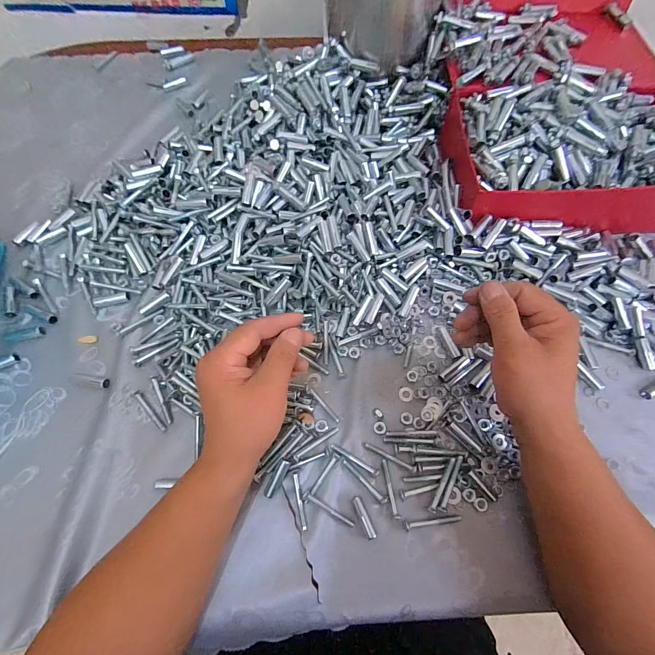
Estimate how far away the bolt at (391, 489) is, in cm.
32.4
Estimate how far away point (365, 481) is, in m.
0.325
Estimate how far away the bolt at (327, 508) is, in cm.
31.5
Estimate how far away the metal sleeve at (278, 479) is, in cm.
32.1
